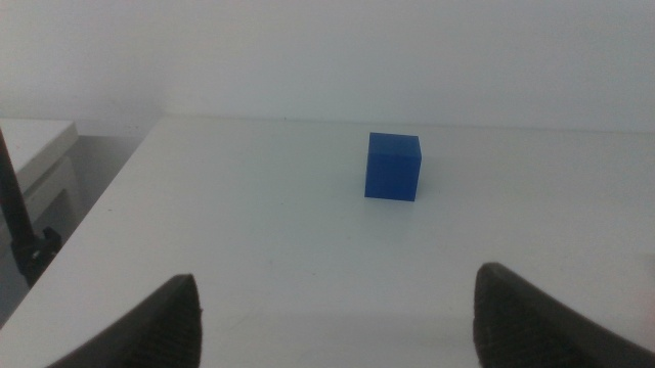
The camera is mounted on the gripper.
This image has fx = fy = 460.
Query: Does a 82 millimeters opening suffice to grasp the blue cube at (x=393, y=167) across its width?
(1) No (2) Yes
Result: 2
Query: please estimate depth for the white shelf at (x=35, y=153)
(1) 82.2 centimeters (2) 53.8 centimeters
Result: 2
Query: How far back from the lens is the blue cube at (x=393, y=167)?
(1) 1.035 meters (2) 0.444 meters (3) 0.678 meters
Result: 2
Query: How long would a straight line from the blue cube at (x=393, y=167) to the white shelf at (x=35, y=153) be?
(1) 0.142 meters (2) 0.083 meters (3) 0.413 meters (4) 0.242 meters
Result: 3
